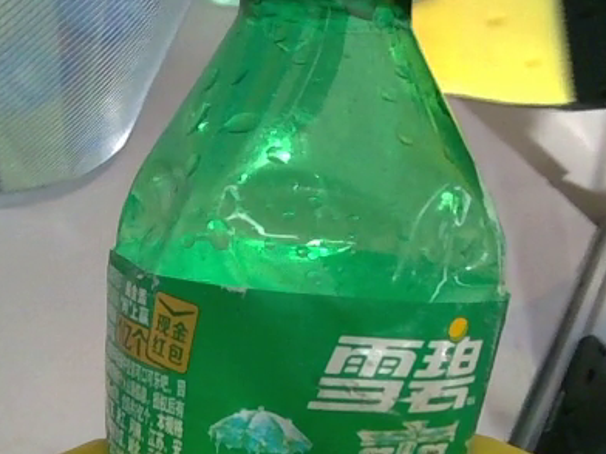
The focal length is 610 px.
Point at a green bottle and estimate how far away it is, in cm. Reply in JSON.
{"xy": [308, 343], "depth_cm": 6.9}
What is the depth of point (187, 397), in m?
0.072
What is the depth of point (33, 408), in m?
0.325
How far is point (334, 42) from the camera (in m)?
0.080
